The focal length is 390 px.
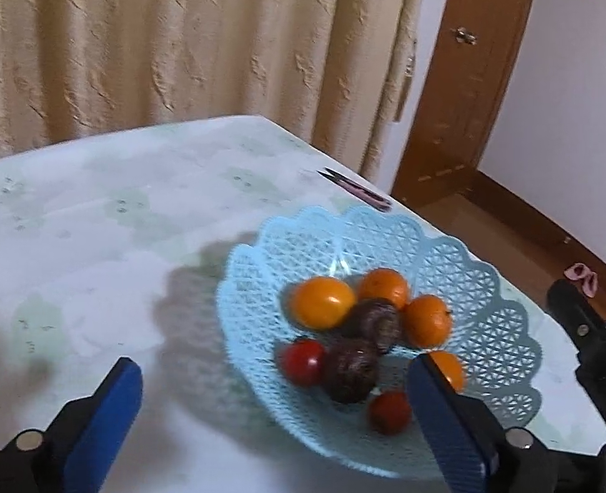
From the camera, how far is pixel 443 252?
30.1 cm

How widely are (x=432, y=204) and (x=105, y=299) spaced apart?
2102mm

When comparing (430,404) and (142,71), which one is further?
(142,71)

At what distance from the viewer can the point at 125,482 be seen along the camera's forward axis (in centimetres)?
15.8

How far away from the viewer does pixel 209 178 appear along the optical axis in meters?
0.41

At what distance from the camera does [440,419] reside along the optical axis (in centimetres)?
8.9

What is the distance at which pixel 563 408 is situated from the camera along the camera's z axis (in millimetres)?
246

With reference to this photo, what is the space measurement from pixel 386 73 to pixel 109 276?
2.924 ft

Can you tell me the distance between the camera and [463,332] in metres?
0.27

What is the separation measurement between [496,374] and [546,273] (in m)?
2.07

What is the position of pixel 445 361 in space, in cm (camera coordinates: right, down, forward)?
(9.2, 7.2, 22.5)

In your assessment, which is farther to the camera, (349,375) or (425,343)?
(425,343)

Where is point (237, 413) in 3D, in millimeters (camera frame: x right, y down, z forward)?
(-37, 98, 209)

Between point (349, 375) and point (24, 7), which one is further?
point (24, 7)

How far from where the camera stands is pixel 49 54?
47.7cm

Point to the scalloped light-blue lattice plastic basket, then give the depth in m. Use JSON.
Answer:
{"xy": [497, 325], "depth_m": 0.259}

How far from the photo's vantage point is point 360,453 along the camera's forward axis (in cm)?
16.4
